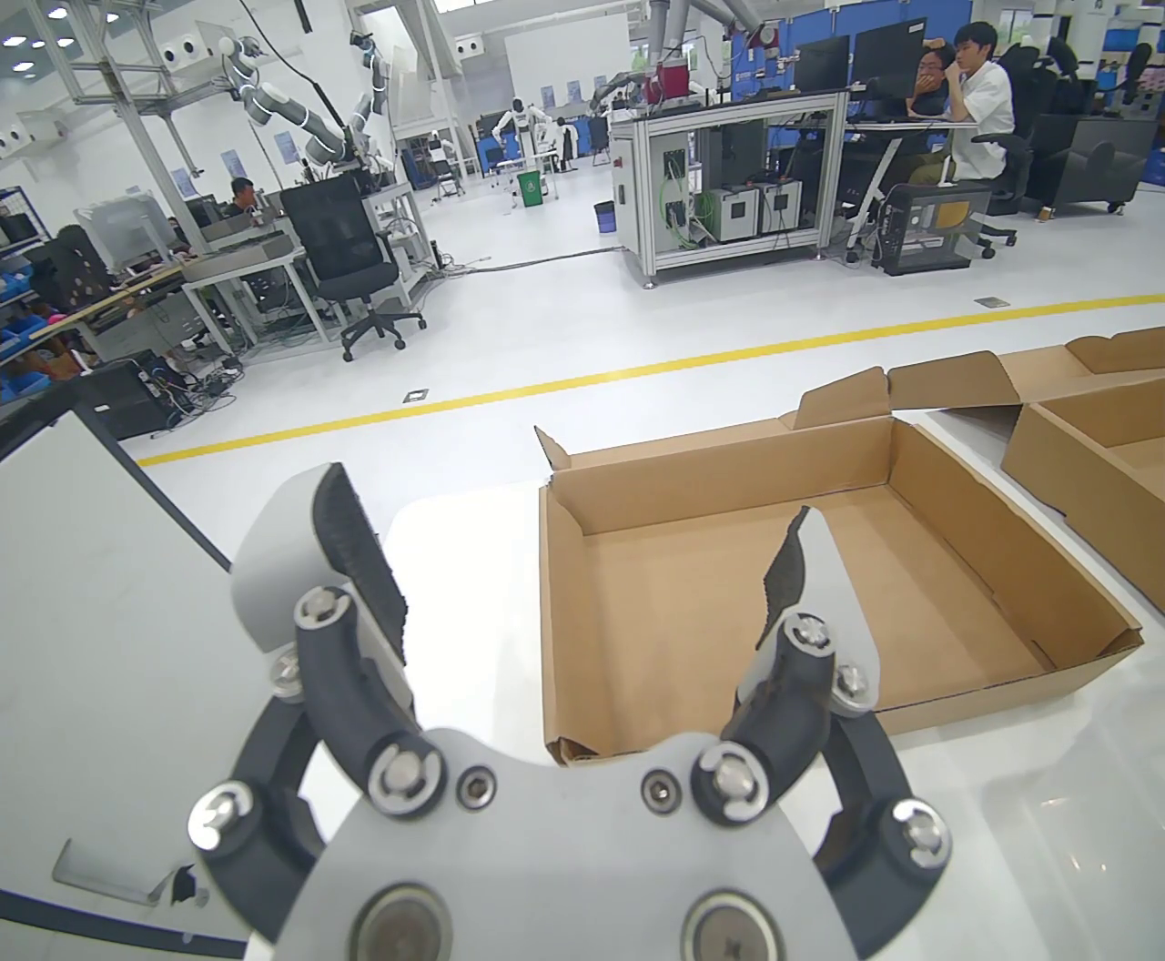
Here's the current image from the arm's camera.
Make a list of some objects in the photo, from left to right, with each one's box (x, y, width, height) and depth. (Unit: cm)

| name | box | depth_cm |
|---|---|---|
| black computer tower | [71, 351, 110, 89] | 254.6 |
| computer monitor | [186, 195, 35, 33] | 351.5 |
| black office chair | [282, 175, 145, 186] | 278.2 |
| black office chair | [431, 160, 35, 43] | 607.0 |
| green trash bin | [517, 170, 26, 37] | 546.8 |
| open cardboard box | [539, 416, 601, 346] | 37.9 |
| blue trash bin | [594, 201, 22, 33] | 396.3 |
| white metal box | [702, 187, 57, 55] | 264.5 |
| white metal box | [760, 180, 41, 55] | 264.5 |
| computer monitor | [794, 35, 56, 58] | 248.5 |
| computer monitor | [852, 17, 75, 83] | 215.3 |
| black computer tower | [875, 182, 116, 94] | 240.9 |
| black armchair | [972, 134, 60, 125] | 263.7 |

